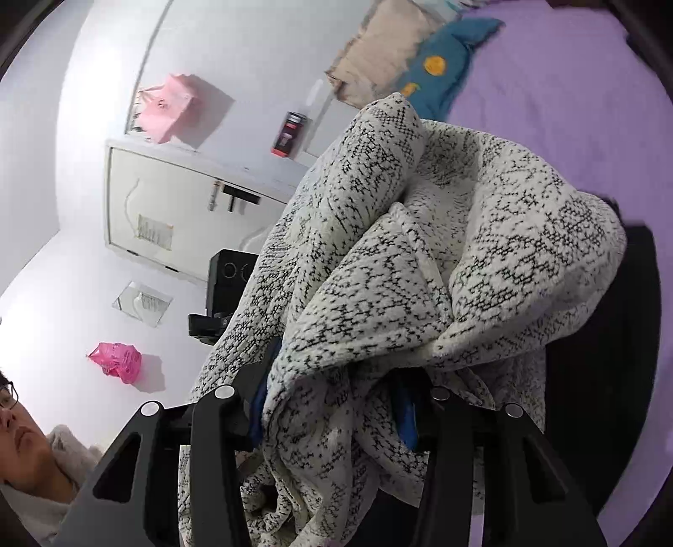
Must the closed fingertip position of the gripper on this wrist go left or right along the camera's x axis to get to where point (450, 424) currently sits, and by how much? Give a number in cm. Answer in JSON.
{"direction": "right", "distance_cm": 3.4}

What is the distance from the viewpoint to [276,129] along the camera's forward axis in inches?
42.99

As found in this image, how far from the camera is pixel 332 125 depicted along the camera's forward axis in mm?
1010

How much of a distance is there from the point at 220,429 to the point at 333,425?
1.55 inches

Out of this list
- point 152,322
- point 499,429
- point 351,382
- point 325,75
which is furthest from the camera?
point 152,322

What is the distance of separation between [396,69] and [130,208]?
6.463ft

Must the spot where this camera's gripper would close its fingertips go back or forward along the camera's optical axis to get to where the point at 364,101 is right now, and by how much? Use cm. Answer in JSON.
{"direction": "forward", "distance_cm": 73.6}

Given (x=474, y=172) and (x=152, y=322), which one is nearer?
(x=474, y=172)

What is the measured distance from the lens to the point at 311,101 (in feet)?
3.102

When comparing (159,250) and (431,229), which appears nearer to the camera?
(431,229)

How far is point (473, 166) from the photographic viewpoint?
0.104 m

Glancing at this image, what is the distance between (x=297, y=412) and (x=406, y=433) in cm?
3.7

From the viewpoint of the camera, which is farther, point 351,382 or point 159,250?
point 159,250

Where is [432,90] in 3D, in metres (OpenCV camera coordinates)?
(0.294, -0.558, 0.567)

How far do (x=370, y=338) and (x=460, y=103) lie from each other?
28.32 inches

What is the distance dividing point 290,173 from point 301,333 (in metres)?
1.325

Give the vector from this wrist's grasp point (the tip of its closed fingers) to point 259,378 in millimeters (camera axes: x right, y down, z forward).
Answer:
(-27, -1, -42)

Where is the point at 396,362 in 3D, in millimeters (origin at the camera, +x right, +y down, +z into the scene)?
(21, 27, 82)

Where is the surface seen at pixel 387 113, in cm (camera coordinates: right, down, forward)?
(2.4, -7.1, 9.2)

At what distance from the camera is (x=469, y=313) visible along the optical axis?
0.244 feet

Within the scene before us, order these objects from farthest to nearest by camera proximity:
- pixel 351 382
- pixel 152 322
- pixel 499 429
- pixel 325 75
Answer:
pixel 152 322 → pixel 325 75 → pixel 351 382 → pixel 499 429

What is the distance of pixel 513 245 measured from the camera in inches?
2.83

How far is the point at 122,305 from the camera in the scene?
1663 millimetres

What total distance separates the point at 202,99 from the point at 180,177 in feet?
1.753

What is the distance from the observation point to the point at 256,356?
10.6 centimetres

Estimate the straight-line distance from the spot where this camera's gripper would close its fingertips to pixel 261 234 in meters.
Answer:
1.537

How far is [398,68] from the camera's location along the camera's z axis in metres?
0.718
